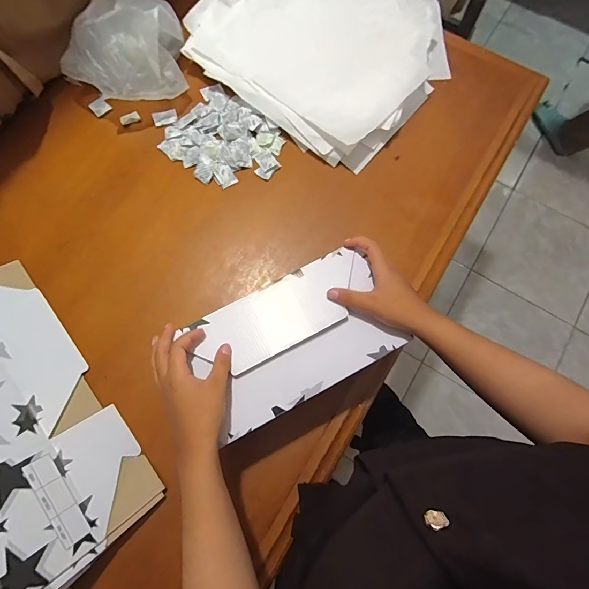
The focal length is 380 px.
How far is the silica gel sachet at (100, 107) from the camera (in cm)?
68.0
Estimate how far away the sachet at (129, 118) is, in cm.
67.8
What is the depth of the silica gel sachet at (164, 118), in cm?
67.9
